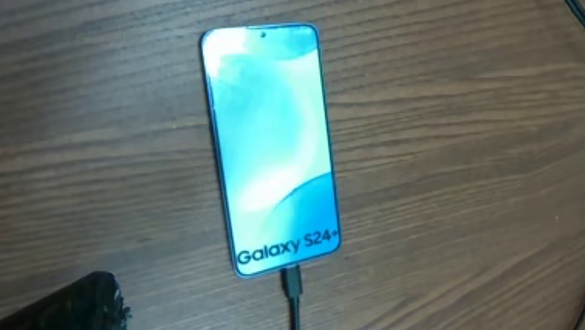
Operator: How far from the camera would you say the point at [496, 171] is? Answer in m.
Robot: 0.407 m
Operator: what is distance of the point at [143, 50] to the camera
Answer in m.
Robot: 0.304 m
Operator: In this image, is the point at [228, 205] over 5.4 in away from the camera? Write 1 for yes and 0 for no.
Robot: 1
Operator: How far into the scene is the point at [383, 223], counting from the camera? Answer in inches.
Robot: 14.8 in
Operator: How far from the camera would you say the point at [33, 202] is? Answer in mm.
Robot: 300 mm
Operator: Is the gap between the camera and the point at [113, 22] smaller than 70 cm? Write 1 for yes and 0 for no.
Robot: 1
